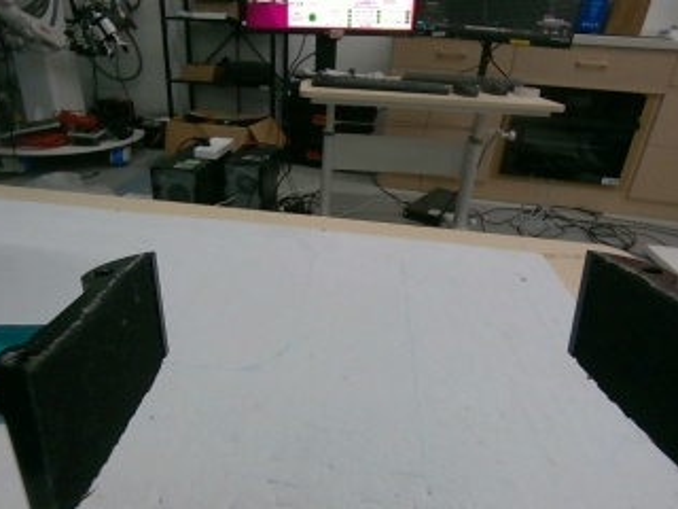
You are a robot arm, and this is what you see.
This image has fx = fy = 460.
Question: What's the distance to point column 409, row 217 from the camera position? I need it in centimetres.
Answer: Maybe 229.0 centimetres.

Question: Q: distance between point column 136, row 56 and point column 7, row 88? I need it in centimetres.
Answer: It's about 85.2 centimetres.

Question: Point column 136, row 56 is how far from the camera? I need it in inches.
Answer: 120.4 inches.

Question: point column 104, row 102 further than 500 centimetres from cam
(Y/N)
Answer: N

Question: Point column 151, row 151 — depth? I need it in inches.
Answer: Depth: 121.1 inches.

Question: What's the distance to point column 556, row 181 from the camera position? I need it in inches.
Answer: Point column 556, row 181 sits about 100.8 inches away.

